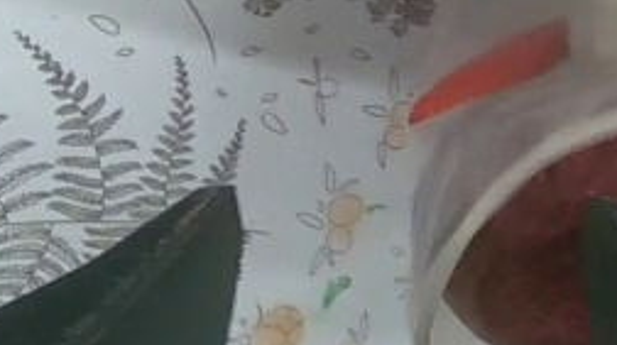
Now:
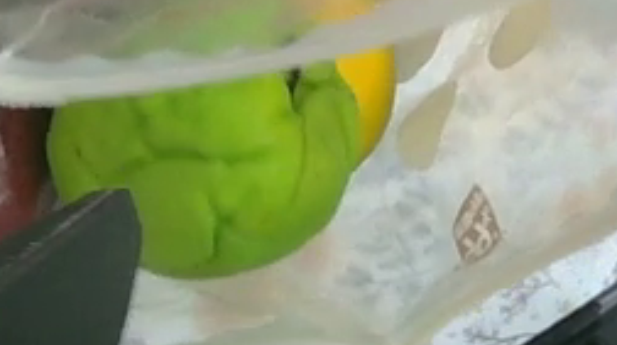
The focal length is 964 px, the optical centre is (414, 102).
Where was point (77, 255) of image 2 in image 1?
on the gripper
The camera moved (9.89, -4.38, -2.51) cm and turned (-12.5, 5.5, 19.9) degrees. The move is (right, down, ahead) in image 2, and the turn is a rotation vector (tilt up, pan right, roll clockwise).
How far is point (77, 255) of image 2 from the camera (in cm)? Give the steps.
Same point in image 1: it moves with the camera, so can't triangulate
Depth by eye ≈ 12.3 cm
